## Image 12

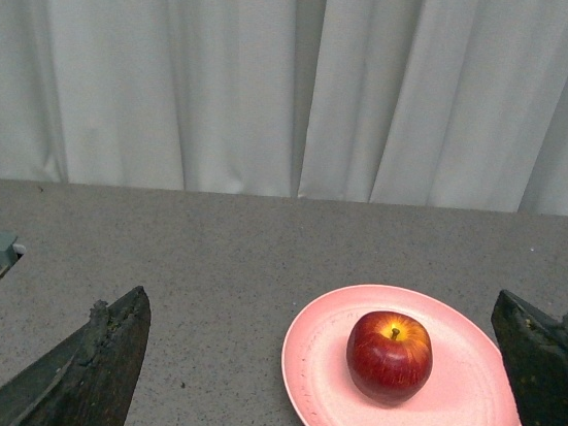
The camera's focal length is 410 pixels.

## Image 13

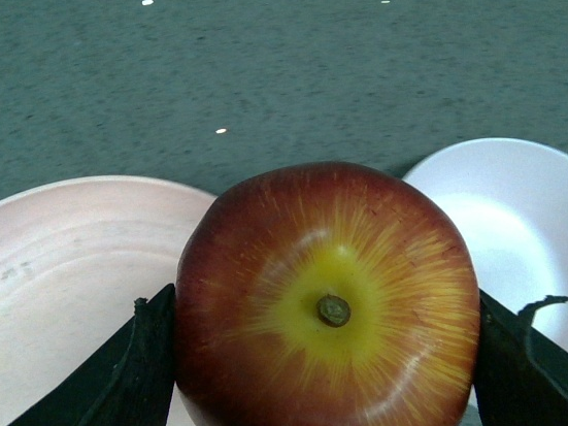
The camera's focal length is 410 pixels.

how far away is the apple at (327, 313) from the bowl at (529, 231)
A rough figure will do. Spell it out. nineteen centimetres
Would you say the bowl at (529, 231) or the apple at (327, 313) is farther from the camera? the bowl
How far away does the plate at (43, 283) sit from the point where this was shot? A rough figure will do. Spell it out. twenty centimetres
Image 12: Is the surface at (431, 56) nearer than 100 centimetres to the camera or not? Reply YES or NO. YES
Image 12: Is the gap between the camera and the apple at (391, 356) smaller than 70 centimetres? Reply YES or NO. YES
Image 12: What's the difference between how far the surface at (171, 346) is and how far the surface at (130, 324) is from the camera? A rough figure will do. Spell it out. thirty-five centimetres
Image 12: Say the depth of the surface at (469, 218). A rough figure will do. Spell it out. seventy-one centimetres
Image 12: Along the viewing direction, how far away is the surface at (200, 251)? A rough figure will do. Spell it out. fifty-eight centimetres
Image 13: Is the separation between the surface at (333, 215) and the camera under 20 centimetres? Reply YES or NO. YES
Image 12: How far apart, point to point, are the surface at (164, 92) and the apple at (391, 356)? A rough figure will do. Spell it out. fifty-one centimetres
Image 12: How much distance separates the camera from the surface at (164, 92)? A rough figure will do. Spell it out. sixty-four centimetres
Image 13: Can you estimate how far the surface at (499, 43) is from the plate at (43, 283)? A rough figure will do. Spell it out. thirty-one centimetres
